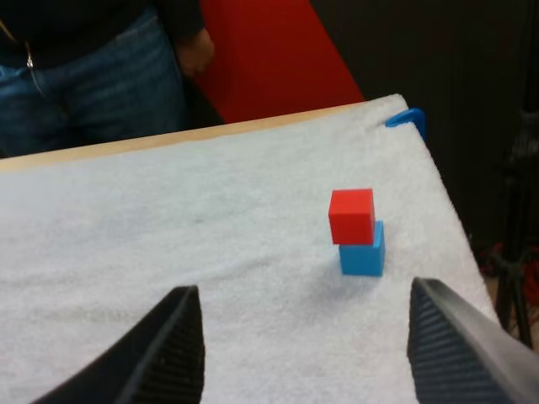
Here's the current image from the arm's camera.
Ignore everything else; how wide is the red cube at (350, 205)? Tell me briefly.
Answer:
In reality, the red cube at (350, 205) is 40 mm wide.
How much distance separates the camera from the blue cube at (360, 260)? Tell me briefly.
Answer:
In camera coordinates, the blue cube at (360, 260) has a depth of 499 mm.
